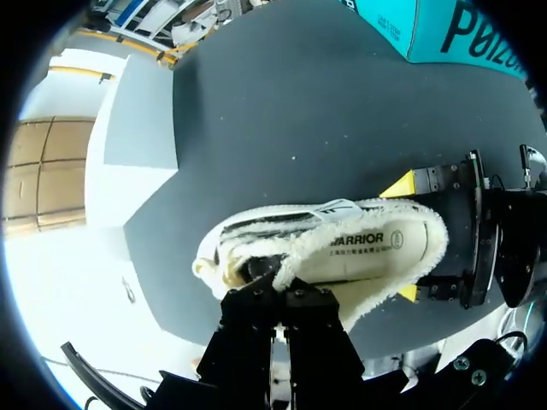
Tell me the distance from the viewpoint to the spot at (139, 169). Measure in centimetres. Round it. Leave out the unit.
20
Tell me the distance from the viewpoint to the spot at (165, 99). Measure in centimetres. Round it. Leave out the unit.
26
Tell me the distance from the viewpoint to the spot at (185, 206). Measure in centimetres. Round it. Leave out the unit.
27
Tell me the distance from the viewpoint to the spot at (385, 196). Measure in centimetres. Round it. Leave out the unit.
14
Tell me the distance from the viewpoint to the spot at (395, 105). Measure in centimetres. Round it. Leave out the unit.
14
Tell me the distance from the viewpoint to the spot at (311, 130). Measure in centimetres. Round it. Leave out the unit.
18
